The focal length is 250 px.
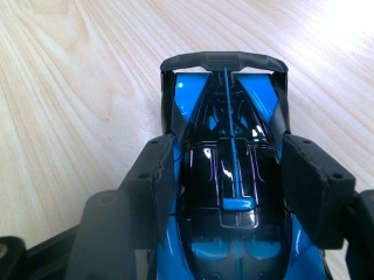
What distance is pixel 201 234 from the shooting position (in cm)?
8.0

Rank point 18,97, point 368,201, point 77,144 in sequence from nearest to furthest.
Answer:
point 368,201 → point 77,144 → point 18,97

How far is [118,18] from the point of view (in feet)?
0.73

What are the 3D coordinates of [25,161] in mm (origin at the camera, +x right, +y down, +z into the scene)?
(-89, 12, 147)

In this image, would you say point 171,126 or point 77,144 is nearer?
point 171,126

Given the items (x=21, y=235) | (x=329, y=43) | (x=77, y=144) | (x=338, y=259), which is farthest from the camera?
(x=329, y=43)

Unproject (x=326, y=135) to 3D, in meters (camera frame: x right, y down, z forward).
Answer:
(0.084, -0.002, 0.146)

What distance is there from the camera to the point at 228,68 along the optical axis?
0.409 ft

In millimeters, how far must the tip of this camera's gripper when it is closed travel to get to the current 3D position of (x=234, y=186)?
30

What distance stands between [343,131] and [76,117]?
0.539 feet

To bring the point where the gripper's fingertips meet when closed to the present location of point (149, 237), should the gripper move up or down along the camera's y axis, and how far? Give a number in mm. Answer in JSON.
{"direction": "down", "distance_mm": 21}

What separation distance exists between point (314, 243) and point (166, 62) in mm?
100

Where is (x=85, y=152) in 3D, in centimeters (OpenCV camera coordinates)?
(-5.7, 0.7, 14.8)

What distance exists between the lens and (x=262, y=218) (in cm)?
8.0

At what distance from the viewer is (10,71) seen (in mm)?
190

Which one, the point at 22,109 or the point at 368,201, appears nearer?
the point at 368,201

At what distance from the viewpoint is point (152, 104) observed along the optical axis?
166 mm

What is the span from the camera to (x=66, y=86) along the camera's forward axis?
0.18 m

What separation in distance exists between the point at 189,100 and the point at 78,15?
0.17m

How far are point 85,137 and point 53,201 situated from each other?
40 millimetres

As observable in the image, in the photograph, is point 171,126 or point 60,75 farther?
point 60,75

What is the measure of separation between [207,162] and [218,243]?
0.087 feet

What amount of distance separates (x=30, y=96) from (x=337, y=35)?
23.6 centimetres

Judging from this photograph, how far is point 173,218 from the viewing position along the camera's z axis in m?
0.09

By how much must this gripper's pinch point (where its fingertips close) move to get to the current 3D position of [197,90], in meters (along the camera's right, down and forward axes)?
(-0.012, -0.030, 0.007)

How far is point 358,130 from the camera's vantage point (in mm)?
147

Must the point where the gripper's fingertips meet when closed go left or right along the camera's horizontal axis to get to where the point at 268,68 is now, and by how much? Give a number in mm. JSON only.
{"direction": "right", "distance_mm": 23}
